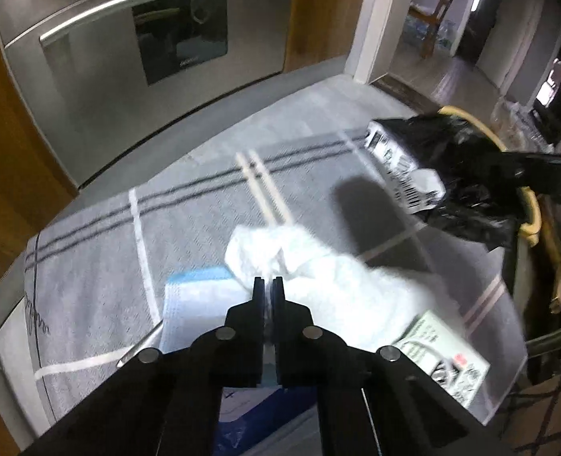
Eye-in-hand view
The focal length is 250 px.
### I need the actual distance from the crumpled white paper towel at (x=329, y=275) to the printed paper box at (x=445, y=356), not the on-screen one.
1: 3.9 inches 2: 7.9 inches
1

### Distance from the blue-and-white packet at (x=197, y=303) to the blue wrapper at (x=244, y=427)?
1: 3.4 inches 2: 2.2 inches 3: 1.0 inches 4: 1.5 inches
1

### How far from the camera would you say the grey striped cloth at (x=102, y=252) is?
1: 2.4 inches 2: 4.9 inches 3: 3.4 inches 4: 7.0 inches
4

### How far does the camera sit from the crumpled white paper towel at (x=329, y=275)?
1: 8.0 inches 2: 4.0 inches 3: 5.7 inches
3

### Ranking the blue-and-white packet at (x=197, y=303) and point (x=273, y=53) by distance from the camera, which comes out farther?
1: point (x=273, y=53) 2: the blue-and-white packet at (x=197, y=303)
1

### From where this photo was taken, how far away is point (x=90, y=135)?
1: 19.9 inches 2: 11.9 inches 3: 7.1 inches 4: 33.4 inches
2

### Camera-to-blue wrapper at (x=244, y=427) range?
1: 2.9 inches 2: 4.4 inches
2

### From the camera's point of view, is the printed paper box at (x=445, y=356) more than 2 inches away?
1: Yes 2: No
1

